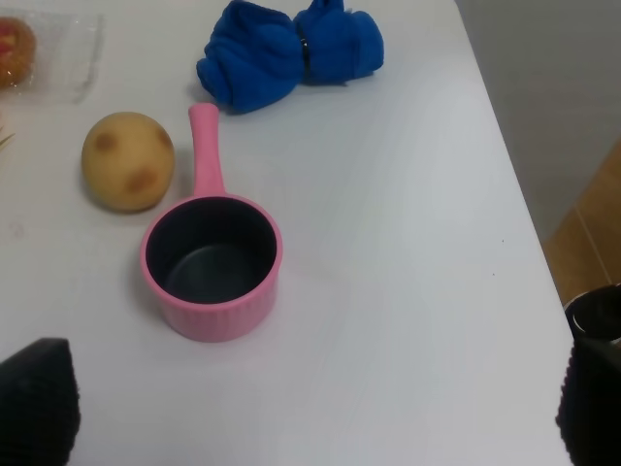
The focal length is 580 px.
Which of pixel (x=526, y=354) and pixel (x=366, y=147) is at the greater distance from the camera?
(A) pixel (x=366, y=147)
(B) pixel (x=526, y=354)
A
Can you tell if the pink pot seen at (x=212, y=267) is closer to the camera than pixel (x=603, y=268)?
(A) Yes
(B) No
A
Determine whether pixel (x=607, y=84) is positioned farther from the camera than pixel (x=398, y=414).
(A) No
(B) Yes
B
